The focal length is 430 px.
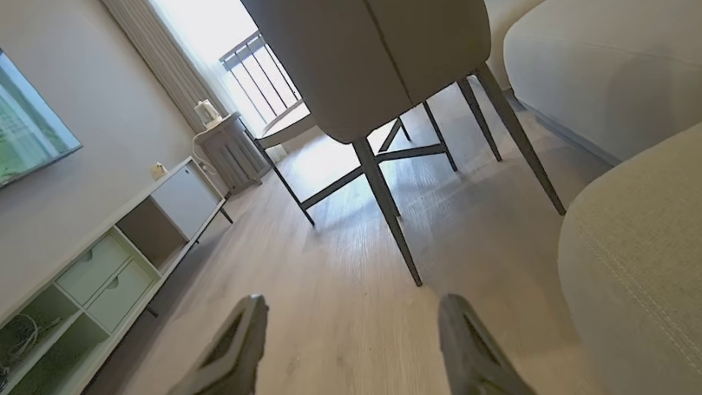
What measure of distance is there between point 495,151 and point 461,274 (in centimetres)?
58.3

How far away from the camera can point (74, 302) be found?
1610 mm

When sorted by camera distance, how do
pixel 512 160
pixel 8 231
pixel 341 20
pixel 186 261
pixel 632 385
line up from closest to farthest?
1. pixel 632 385
2. pixel 341 20
3. pixel 512 160
4. pixel 8 231
5. pixel 186 261

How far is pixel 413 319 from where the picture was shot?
3.296 ft

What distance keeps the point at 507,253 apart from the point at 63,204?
2322 mm

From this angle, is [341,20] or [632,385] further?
[341,20]

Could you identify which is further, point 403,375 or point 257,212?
point 257,212

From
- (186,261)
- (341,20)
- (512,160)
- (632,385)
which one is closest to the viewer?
(632,385)

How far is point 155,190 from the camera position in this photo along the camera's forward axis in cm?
235.9

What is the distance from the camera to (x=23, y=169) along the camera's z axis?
211.6cm

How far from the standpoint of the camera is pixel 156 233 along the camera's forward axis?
237.6 cm

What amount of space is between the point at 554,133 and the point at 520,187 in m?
0.264

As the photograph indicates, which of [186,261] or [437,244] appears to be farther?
[186,261]

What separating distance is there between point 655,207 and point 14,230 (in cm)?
246.1

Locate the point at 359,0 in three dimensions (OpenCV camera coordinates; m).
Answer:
(0.016, -0.361, 0.822)

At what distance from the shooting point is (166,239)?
94.14 inches

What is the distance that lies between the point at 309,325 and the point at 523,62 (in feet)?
3.341

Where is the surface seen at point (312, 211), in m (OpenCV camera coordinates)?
(-0.197, 0.076, 2.198)

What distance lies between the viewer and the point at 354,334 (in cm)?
109.4

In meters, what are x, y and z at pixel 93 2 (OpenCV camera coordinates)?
(-2.072, -1.565, 3.522)

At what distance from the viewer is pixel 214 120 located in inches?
142.03

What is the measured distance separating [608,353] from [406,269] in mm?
833

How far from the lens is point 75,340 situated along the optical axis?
169.0 cm
